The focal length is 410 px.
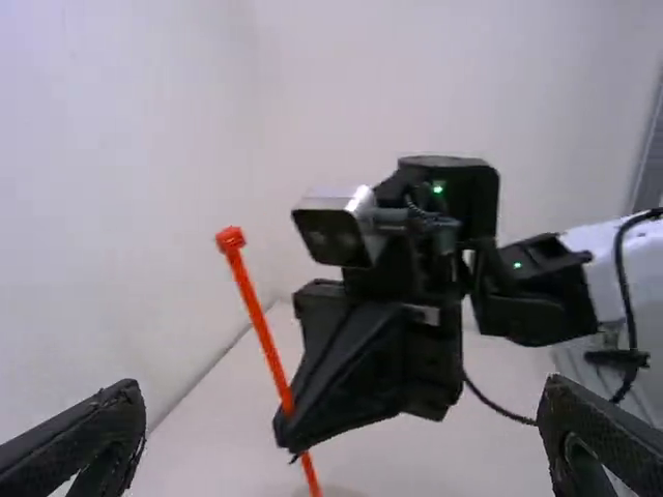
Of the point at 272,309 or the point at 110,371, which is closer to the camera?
the point at 110,371

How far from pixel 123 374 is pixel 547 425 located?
64.9 centimetres

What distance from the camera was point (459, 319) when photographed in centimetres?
22.0

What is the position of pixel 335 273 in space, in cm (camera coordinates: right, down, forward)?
(-1.3, 5.4, 101.8)

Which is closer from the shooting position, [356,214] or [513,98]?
[356,214]

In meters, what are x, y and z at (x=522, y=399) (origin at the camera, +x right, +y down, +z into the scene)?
(0.332, 0.268, 0.733)

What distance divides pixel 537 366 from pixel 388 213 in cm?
77.5

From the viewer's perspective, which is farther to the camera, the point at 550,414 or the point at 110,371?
the point at 110,371

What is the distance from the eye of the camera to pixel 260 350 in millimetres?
874

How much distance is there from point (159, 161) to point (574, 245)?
0.588 meters

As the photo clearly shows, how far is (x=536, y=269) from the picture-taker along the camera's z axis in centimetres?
27.6

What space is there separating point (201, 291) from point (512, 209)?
25.70 inches

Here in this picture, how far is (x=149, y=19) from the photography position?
0.585 meters

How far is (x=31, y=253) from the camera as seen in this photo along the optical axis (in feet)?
1.494

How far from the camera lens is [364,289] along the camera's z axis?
0.760 feet

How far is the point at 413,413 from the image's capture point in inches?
9.04

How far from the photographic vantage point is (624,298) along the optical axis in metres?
0.267
